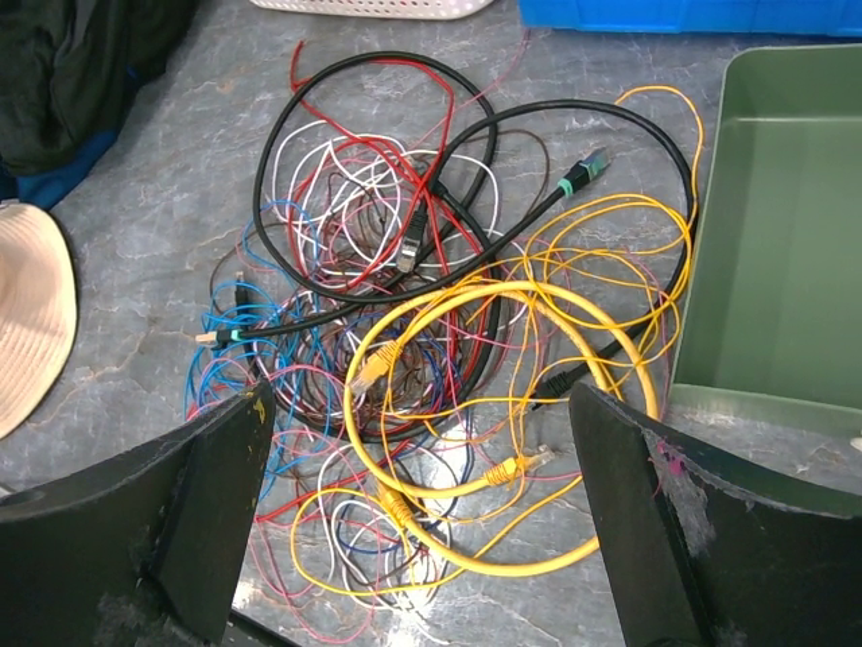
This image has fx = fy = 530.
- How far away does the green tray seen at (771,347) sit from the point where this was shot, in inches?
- 11.7 inches
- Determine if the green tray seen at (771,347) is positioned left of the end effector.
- no
